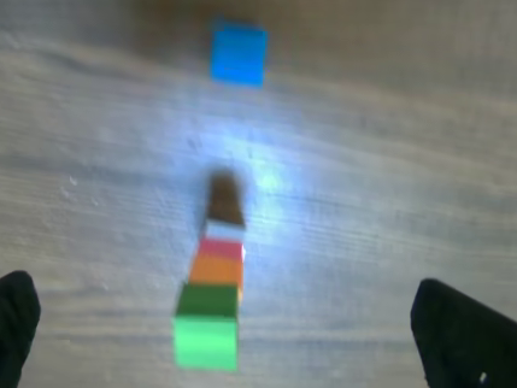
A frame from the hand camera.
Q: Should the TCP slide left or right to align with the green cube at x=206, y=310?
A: left
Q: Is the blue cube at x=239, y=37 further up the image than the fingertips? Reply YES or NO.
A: YES
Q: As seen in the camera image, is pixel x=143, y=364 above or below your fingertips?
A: below
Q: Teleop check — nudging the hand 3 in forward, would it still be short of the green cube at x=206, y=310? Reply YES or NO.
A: NO
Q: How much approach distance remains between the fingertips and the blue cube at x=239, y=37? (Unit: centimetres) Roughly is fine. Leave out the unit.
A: 14
